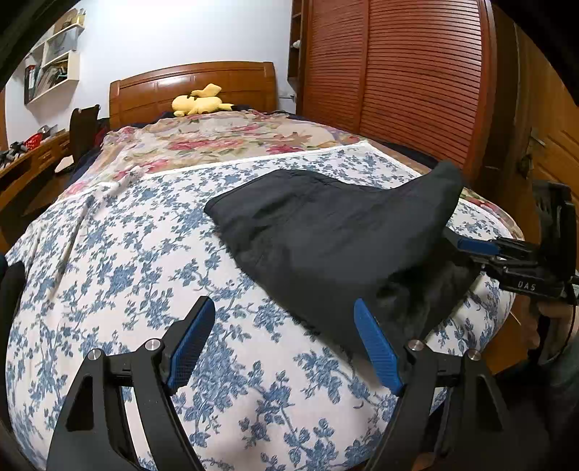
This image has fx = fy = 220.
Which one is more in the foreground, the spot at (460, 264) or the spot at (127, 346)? The spot at (127, 346)
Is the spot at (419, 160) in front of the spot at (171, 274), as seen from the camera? Nope
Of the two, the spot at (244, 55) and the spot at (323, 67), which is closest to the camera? The spot at (323, 67)
